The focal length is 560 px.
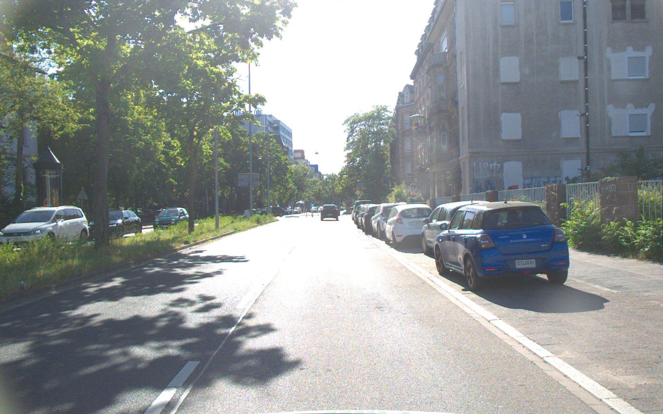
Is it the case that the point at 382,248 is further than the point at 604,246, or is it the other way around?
the point at 382,248

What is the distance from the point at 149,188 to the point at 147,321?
5825cm

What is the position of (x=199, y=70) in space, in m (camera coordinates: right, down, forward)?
(-4.50, -4.16, 18.28)

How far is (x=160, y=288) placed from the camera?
393 inches

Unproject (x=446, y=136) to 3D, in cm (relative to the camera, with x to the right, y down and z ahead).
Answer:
(885, -521, 4495)

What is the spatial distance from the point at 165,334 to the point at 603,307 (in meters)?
5.81

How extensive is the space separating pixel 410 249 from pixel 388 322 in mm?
11202

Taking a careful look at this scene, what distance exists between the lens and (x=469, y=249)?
33.5ft

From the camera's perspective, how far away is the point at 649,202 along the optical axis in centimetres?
1444

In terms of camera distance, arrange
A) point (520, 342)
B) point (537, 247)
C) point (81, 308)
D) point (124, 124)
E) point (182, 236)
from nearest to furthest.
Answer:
point (520, 342)
point (81, 308)
point (537, 247)
point (182, 236)
point (124, 124)

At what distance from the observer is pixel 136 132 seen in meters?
51.1

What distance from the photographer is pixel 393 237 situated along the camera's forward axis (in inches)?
791

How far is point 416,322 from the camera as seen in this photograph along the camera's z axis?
23.9ft

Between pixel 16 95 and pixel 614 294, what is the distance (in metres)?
29.6

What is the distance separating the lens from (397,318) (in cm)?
759

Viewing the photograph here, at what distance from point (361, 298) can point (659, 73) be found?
120ft

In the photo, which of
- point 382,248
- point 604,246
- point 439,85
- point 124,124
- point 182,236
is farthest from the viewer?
point 124,124

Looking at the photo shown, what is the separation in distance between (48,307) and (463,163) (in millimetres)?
34226

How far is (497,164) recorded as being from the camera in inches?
1480

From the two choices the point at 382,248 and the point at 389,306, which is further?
the point at 382,248

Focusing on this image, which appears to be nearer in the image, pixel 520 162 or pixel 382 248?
pixel 382 248

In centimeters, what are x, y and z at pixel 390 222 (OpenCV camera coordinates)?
(198, 66, 2070)

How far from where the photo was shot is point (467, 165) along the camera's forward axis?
3801cm
